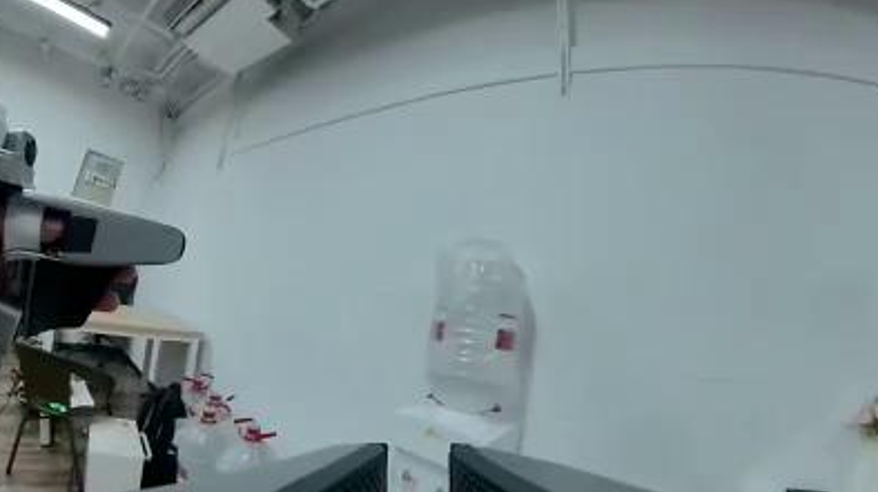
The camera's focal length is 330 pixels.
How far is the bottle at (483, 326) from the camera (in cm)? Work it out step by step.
Real size ~ 23.6 cm
Endpoints: (433, 324), (520, 329)
Size in pixels = sqrt((520 - 433)**2 + (329 - 324)**2) = 87 px
Distance = focal length * real size / size in pixels = 330 * 23.6 / 87 = 89.5 cm
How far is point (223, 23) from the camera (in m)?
1.725
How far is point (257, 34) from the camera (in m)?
1.838
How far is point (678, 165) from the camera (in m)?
0.852
